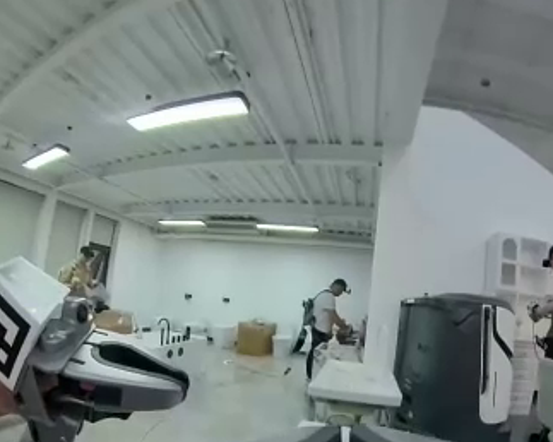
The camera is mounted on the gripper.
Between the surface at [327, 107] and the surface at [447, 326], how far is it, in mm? 2036
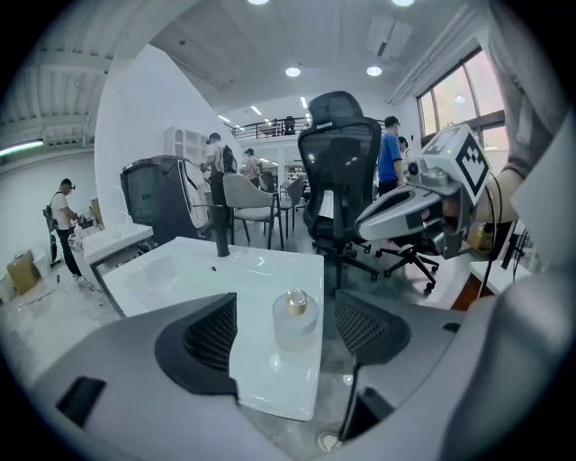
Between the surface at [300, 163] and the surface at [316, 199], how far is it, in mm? 5467
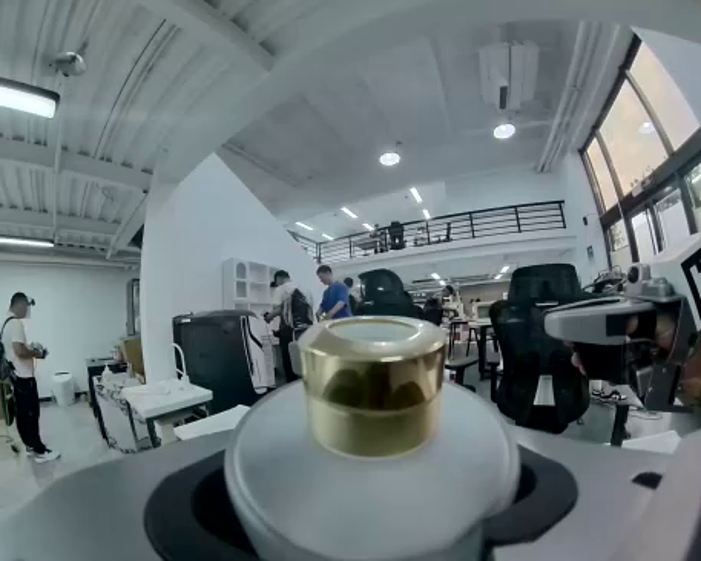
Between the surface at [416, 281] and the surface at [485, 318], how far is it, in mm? 4638
